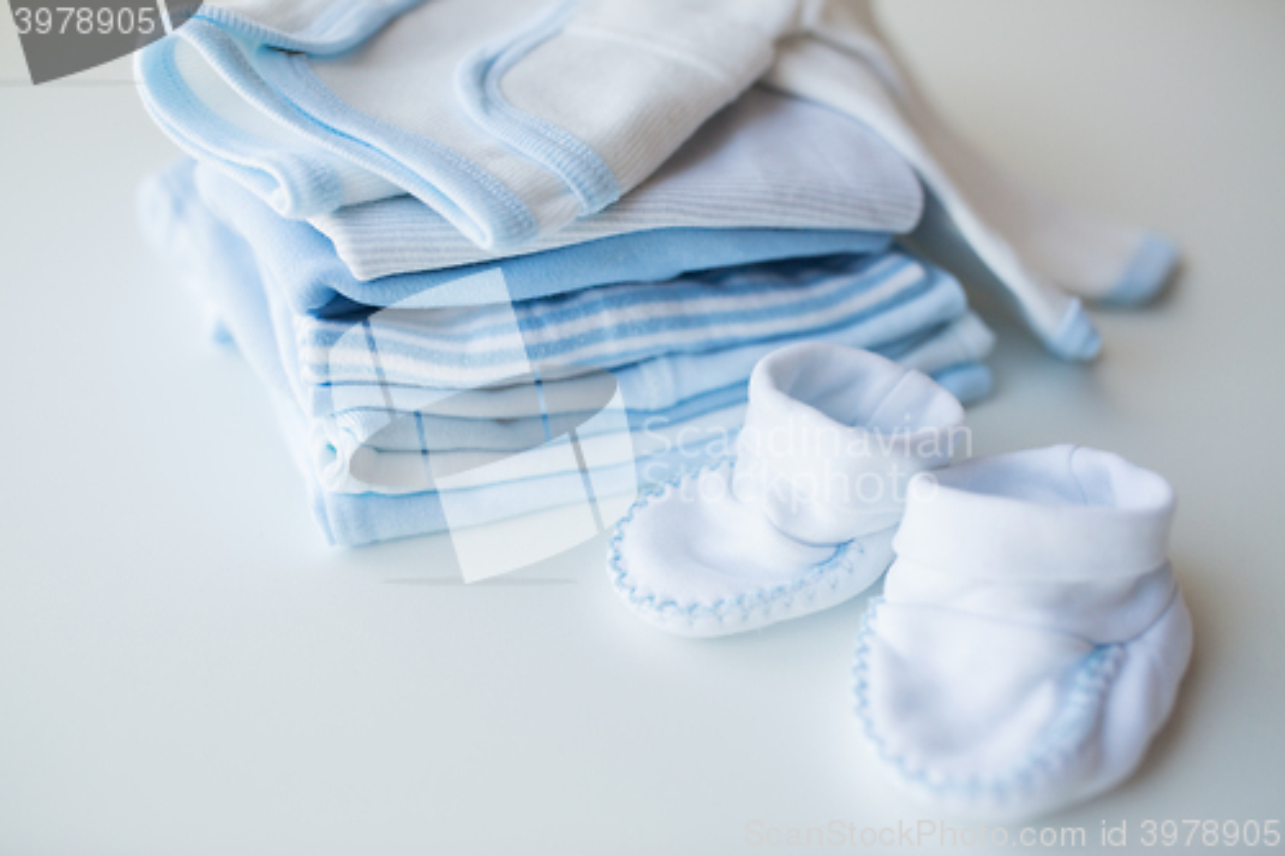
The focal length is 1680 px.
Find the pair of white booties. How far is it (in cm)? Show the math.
Pixel: (965, 597)
Opposite edges: (708, 469), (1170, 705)
Span in pixels = √((1170 − 708)² + (705 − 469)²) = 519 px
Actual span ≈ 13.5 cm
Distance from the camera = focal length × actual span ÷ span in pixels = 1680 × 13.5 ÷ 519 = 43.7 cm
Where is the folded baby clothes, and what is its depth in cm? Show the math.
Pixel: (643, 381)
Opposite edges: (158, 242), (990, 343)
Span in pixels = √((990 − 158)² + (343 − 242)²) = 838 px
Actual span ≈ 27.8 cm
Distance from the camera = focal length × actual span ÷ span in pixels = 1680 × 27.8 ÷ 838 = 55.7 cm
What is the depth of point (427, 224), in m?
0.482
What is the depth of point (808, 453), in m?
0.467
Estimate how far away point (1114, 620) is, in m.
0.434
